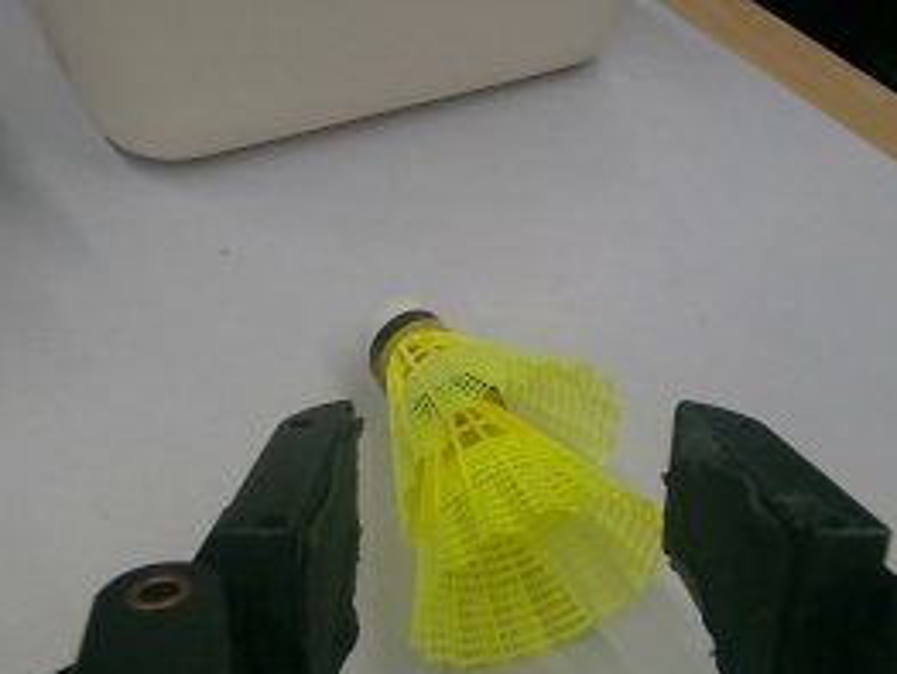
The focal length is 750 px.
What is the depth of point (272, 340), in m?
0.239
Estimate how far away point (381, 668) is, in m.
0.186
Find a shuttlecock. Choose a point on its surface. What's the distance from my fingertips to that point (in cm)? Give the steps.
Where the fingertips would meet: pixel (509, 467), depth ≈ 11.2 cm
Shuttlecock: pixel (508, 425), depth ≈ 17.5 cm
Forward = object depth − fingertip depth = 17.5 − 11.2 = 6.3 cm
Right of the fingertips ≈ 0.5 cm
Down from the fingertips ≈ -0.5 cm
Total distance = √(forward² + right² + down²) = √(6.3² + 0.5² + (-0.5)²) = 6.3 cm
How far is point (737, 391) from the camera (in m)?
0.253
